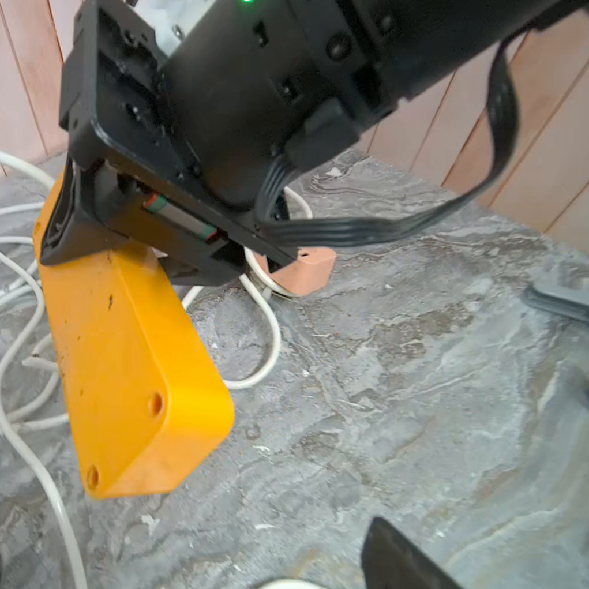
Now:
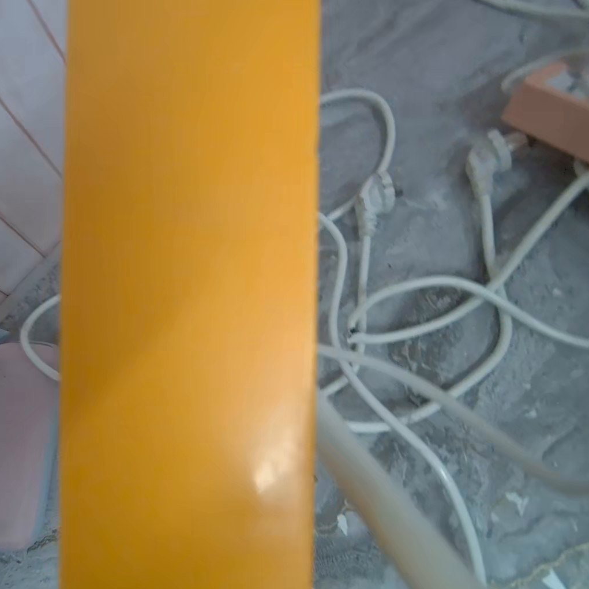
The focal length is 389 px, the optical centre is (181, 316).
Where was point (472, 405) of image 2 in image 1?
hidden
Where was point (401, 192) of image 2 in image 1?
hidden
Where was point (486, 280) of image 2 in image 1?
hidden
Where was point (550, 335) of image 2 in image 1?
hidden
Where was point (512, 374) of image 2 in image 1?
hidden
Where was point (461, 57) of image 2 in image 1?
hidden
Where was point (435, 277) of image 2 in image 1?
hidden
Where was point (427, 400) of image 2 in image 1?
hidden
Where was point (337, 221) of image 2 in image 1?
hidden
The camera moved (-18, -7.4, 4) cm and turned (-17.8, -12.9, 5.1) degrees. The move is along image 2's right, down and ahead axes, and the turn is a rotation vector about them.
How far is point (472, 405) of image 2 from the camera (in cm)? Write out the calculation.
Match in image 1: hidden, so can't triangulate
Estimated depth ≈ 29.0 cm
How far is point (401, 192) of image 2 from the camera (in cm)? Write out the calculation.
Match in image 1: hidden, so can't triangulate
Estimated depth ≈ 35.0 cm
